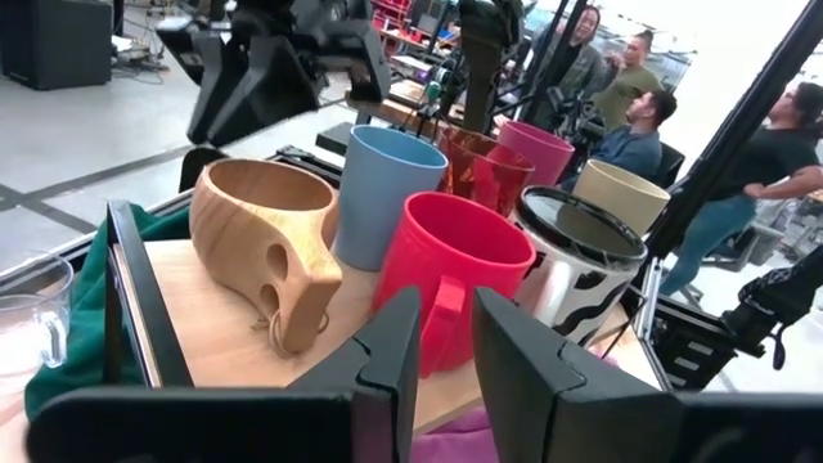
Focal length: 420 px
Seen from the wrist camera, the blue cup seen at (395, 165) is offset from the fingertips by 2.4 cm to the left.
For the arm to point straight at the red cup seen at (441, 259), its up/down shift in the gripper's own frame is 3.1 cm down.
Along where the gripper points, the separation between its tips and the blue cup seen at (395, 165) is 18.8 cm.
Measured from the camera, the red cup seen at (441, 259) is 22.0 cm away.
